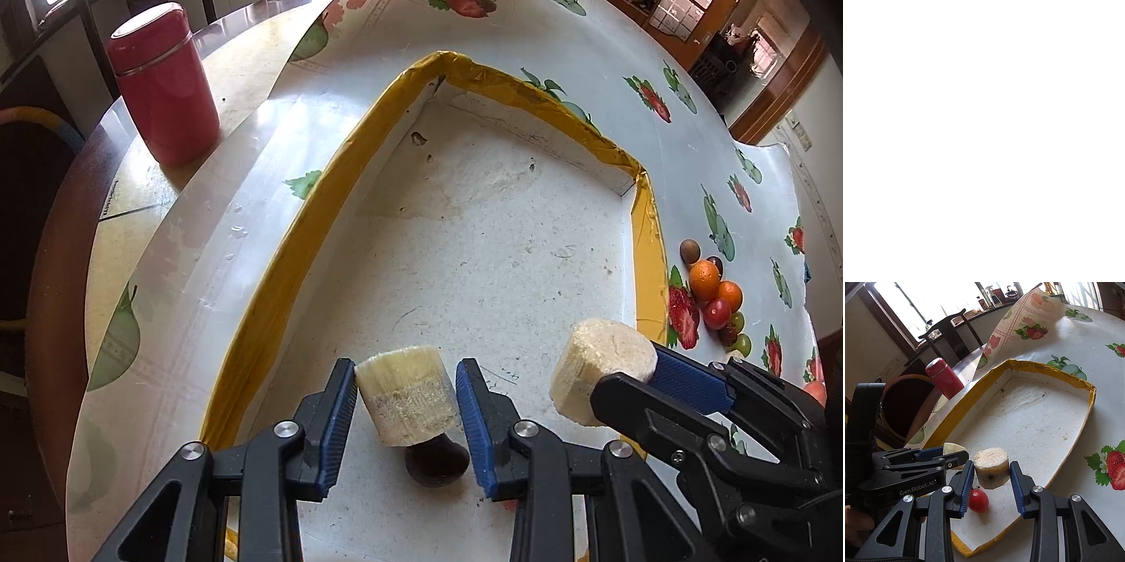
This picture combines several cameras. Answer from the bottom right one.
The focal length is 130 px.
measured depth of the red cherry tomato at pixel (978, 500) (centimeters): 14.2
measured depth of the chair at pixel (948, 336) (centimeters): 94.1
measured depth of the spot at pixel (1038, 350) (centimeters): 27.1
